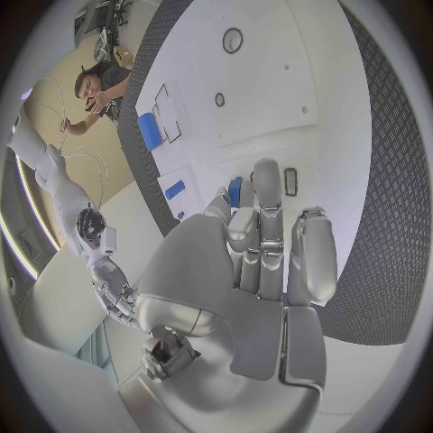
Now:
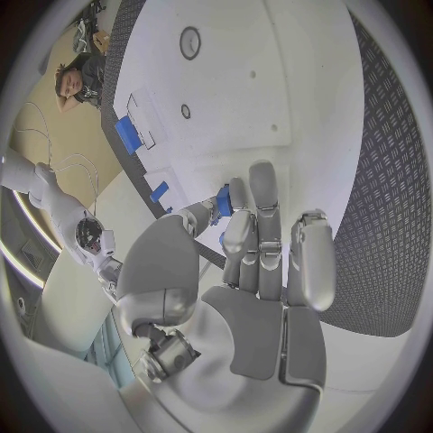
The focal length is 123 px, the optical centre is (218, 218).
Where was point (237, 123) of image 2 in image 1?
[271, 108]
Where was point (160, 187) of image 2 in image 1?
[175, 185]
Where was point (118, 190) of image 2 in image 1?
[125, 201]
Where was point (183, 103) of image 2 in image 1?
[218, 92]
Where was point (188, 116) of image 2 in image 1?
[221, 104]
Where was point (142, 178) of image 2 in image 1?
[153, 182]
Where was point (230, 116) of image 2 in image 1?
[264, 102]
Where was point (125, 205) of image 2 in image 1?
[130, 216]
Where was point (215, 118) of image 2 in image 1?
[249, 105]
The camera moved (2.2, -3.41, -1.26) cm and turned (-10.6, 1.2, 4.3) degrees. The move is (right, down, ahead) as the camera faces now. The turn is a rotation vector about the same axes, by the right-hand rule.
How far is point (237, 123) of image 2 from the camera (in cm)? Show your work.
Match in image 1: (271, 108)
Lens distortion: too large to triangulate
Estimated depth ≈ 7.9 cm
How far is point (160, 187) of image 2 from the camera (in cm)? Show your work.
Match in image 1: (175, 185)
Lens distortion: too large to triangulate
Estimated depth ≈ 20.3 cm
